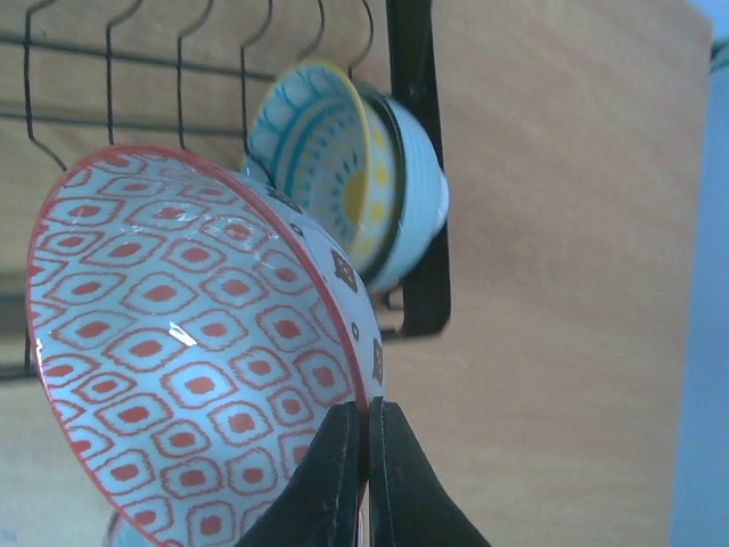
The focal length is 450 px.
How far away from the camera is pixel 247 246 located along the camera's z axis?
129 mm

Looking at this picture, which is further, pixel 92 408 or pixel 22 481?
pixel 22 481

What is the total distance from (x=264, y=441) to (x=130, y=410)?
42 millimetres

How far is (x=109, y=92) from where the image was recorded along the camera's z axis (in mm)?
249

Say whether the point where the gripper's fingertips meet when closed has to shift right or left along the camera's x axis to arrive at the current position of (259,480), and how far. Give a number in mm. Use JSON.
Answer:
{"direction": "left", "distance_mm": 30}

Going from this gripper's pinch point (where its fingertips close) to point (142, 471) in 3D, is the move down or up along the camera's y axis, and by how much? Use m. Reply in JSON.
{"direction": "down", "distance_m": 0.025}

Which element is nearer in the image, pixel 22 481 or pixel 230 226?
pixel 230 226

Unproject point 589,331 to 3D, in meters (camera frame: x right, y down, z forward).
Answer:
(0.208, 0.055, 0.406)

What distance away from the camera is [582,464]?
0.391 meters

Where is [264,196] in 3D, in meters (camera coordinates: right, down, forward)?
(-0.020, -0.016, 0.095)

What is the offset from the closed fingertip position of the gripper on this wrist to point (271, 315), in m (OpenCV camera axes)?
(-0.027, -0.021, 0.036)

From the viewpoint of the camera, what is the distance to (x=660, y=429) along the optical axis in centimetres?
44.0

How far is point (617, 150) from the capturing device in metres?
0.443

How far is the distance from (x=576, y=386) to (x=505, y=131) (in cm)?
23.2

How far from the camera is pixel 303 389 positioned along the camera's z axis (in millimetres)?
128

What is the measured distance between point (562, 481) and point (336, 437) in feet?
1.255

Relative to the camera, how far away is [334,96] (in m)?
0.216

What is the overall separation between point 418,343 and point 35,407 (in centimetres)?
23.3

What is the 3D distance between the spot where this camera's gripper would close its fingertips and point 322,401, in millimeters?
32

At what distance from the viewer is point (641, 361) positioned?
435mm

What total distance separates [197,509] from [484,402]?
0.877 feet

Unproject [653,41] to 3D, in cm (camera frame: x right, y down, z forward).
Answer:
(31.8, -24.9, 48.2)

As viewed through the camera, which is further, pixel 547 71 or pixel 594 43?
pixel 594 43

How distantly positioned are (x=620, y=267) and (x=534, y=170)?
13.6cm

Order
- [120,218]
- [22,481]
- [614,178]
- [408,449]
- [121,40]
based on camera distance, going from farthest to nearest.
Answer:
1. [614,178]
2. [121,40]
3. [22,481]
4. [120,218]
5. [408,449]

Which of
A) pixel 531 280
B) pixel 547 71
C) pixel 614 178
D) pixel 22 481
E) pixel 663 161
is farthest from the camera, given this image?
pixel 663 161

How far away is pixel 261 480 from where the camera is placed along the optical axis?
0.129 m
